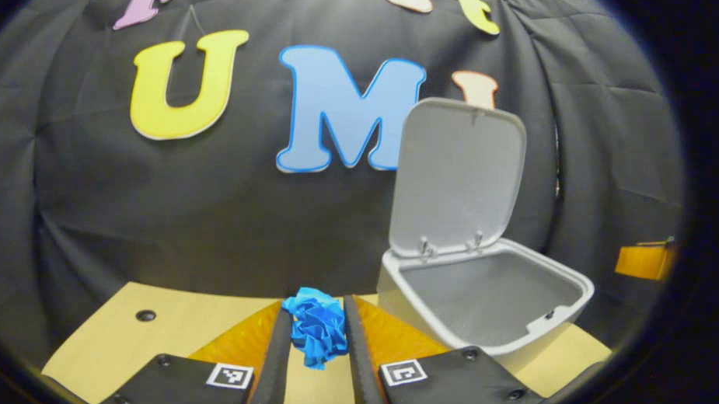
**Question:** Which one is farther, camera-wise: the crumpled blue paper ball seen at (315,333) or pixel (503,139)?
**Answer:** Pixel (503,139) lies farther out.

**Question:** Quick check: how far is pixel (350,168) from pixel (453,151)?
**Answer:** Close to 0.319 m.

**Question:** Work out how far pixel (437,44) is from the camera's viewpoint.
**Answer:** Its depth is about 0.575 m.

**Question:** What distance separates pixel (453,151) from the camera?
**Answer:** Depth: 0.286 m.

